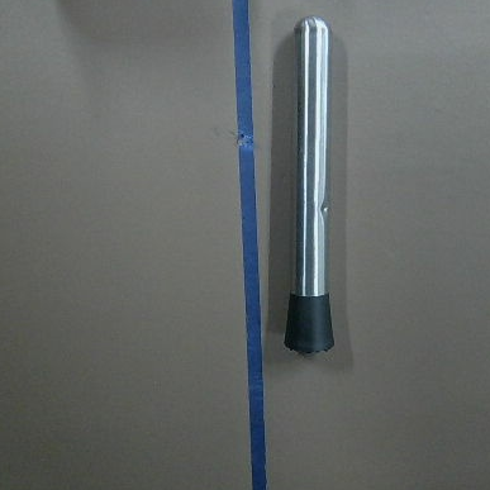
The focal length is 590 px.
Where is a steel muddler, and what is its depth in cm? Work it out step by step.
Pixel: (313, 189)
Opposite edges: (308, 18), (308, 353)
Size in pixels = 353 − 18 = 335 px
Real size ≈ 20.8 cm
Depth = focal length × real size / size in pixels = 590 × 20.8 / 335 = 36.6 cm
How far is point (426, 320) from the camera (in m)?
0.39
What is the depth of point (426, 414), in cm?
40.0
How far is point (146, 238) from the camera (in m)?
0.38
